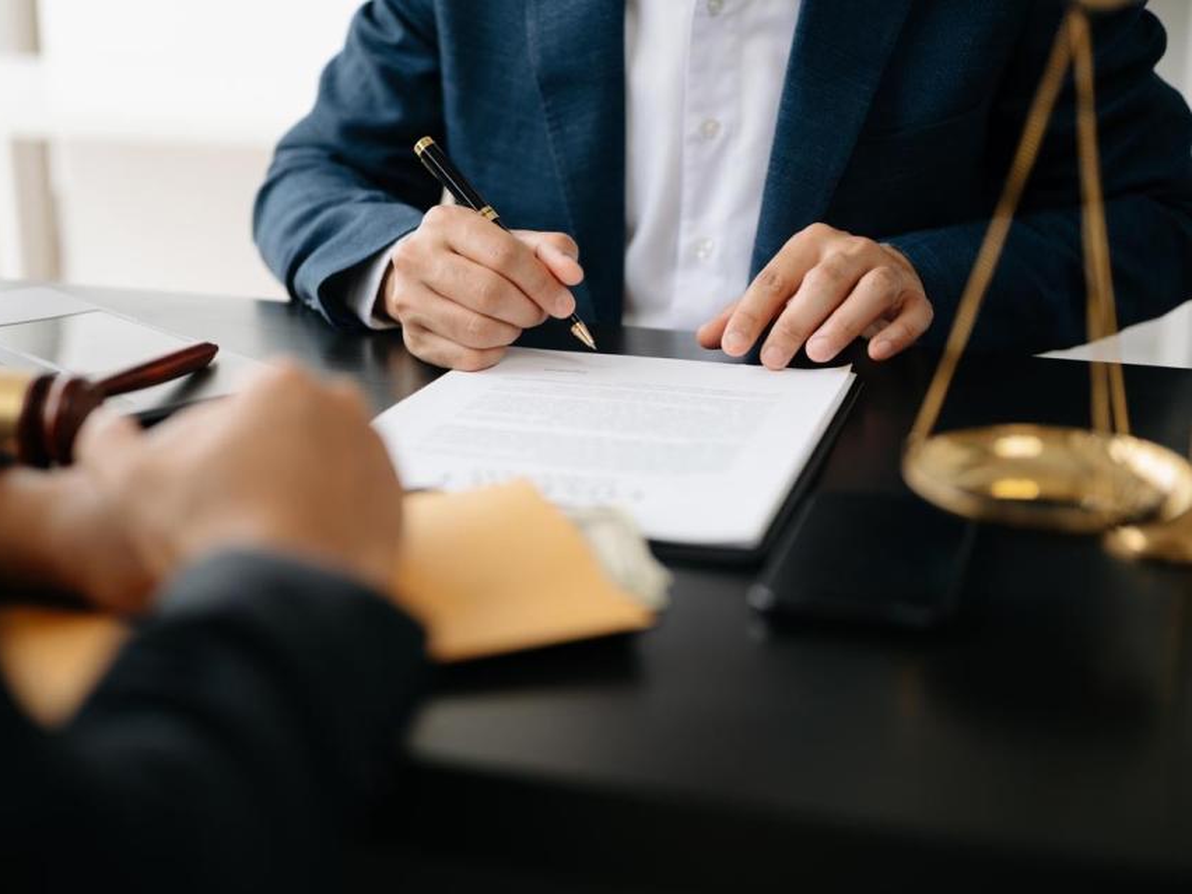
Question: How far does the wooden gavel at pixel column 41, row 403 lie from the point of view of this shot (centimeters)? Leave out the unit.
Answer: 81.1

